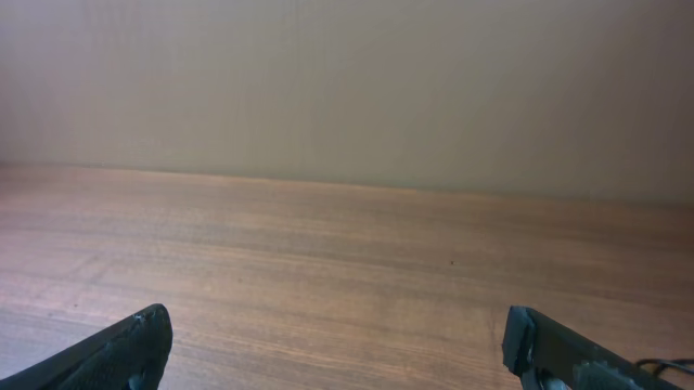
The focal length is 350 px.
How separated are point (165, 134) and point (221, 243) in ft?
1.130

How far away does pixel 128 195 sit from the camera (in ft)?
2.022

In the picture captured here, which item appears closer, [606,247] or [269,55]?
[606,247]

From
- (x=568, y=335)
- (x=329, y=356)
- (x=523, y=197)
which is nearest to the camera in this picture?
(x=568, y=335)

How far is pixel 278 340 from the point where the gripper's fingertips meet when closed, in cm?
25.9

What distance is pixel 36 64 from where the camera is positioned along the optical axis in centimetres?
68.1

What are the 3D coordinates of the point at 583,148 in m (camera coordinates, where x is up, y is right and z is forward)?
(0.072, 0.387, 0.561)

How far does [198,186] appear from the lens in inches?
25.47

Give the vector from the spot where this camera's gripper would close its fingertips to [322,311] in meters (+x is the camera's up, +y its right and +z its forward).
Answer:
(-0.085, -0.021, 0.264)

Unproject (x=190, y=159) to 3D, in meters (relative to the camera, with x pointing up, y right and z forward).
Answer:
(0.069, -0.310, 0.710)

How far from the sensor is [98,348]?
6.8 cm

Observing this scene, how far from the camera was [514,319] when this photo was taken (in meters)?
0.095

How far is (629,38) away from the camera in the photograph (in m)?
0.488

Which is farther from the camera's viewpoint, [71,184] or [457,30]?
[71,184]

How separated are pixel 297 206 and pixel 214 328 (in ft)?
0.864

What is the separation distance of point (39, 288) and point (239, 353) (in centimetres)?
26.6

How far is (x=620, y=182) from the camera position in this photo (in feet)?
1.877

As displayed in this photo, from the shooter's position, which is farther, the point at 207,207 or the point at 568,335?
the point at 207,207

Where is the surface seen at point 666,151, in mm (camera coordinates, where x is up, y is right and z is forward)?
(66, 500, 539)

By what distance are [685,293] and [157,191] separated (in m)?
0.758

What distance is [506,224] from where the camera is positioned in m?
0.510

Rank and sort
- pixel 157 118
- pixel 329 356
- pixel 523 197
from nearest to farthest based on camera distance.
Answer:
pixel 329 356 < pixel 523 197 < pixel 157 118

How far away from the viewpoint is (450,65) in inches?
21.50

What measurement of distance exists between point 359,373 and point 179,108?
586mm

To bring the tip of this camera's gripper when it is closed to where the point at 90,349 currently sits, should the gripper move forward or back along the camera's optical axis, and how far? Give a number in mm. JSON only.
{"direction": "back", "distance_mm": 28}

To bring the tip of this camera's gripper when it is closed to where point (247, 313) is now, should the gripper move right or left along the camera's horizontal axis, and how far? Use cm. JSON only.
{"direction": "left", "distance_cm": 9.7}

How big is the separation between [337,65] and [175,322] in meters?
0.439
